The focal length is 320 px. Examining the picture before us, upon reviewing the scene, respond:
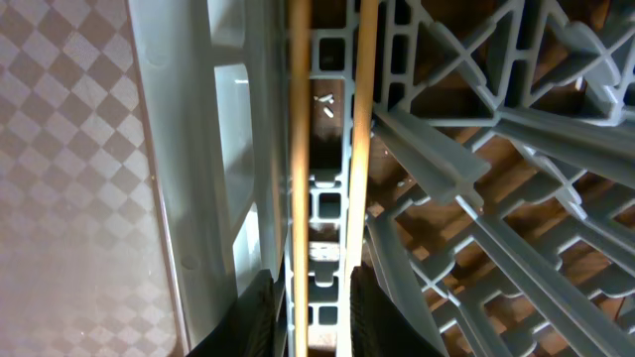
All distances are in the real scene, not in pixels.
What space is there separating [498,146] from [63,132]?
213 millimetres

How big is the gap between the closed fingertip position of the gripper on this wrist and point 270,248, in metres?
0.024

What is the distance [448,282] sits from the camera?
7.28 inches

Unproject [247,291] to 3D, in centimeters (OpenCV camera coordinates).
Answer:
(-1.7, 2.9, 8.1)

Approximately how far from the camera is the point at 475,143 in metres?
0.142

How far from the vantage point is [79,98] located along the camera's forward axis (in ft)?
0.492

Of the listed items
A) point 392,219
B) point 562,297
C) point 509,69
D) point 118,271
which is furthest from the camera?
point 118,271

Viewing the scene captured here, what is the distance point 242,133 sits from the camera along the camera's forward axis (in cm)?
8.7

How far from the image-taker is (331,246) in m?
0.164

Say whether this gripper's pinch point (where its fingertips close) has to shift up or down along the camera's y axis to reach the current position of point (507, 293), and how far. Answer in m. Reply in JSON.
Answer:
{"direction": "down", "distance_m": 0.026}

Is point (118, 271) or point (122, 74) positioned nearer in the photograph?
point (122, 74)

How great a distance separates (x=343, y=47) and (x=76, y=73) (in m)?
0.122

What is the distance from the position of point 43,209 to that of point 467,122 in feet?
0.710

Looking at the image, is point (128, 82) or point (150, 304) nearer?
point (128, 82)

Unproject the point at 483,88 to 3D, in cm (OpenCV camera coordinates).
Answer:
(7.1, -3.7, 13.4)

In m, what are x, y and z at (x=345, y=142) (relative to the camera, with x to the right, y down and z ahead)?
(0.014, -0.015, 0.142)

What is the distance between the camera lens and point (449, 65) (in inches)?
4.87

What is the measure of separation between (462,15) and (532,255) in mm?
103

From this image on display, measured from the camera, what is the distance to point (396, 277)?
0.118 meters

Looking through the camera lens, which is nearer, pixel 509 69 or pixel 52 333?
pixel 509 69

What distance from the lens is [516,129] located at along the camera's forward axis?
0.424ft

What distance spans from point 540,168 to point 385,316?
0.421 ft

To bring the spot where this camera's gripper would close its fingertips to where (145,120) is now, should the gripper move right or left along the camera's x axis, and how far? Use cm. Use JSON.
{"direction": "left", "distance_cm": 8.0}

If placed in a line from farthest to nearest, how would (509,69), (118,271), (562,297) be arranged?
1. (118,271)
2. (509,69)
3. (562,297)

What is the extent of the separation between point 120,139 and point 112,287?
9.1 cm

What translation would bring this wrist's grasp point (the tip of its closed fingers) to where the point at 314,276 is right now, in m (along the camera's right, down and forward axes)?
(0.000, 0.017, 0.074)

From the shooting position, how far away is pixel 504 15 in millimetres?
127
